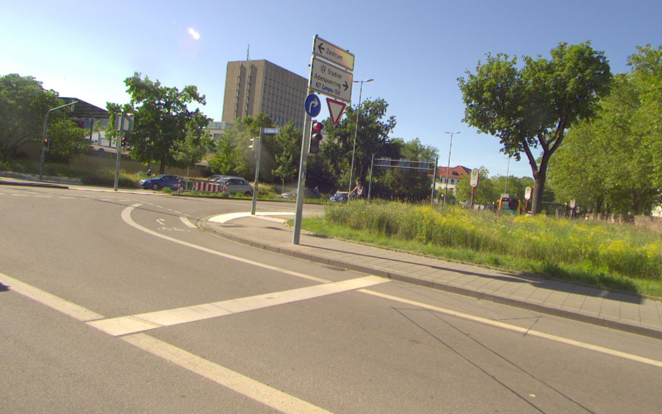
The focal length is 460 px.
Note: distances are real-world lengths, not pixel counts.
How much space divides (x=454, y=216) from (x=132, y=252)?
34.1 feet

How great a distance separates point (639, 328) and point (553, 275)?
3.56 m

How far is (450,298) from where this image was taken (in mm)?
8337

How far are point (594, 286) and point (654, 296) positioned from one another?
1.12 metres

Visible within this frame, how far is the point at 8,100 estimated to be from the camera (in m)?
39.0

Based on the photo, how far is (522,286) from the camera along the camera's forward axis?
31.4 feet

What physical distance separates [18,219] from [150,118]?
4276cm

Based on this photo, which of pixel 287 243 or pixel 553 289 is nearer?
pixel 553 289

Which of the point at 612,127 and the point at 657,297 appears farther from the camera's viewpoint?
the point at 612,127

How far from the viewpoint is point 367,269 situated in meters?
9.94

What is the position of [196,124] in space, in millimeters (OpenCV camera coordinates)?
(-15402, -9061, 53545)

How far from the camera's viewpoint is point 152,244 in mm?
10350

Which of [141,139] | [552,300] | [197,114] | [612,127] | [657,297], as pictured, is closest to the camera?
[552,300]

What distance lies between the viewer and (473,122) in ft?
86.6

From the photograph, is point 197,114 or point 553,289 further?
point 197,114

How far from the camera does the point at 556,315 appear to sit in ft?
25.8

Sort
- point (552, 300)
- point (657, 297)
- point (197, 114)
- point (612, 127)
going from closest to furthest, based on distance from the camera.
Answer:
point (552, 300), point (657, 297), point (612, 127), point (197, 114)

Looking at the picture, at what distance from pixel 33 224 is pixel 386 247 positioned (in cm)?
872

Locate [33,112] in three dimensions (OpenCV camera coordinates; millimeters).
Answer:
(-24489, -7508, 39051)

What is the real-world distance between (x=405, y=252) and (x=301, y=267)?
3.87m

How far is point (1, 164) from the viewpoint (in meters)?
42.6

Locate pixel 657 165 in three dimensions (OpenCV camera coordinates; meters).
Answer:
(24.63, -3.02, 33.88)

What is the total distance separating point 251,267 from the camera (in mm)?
8956
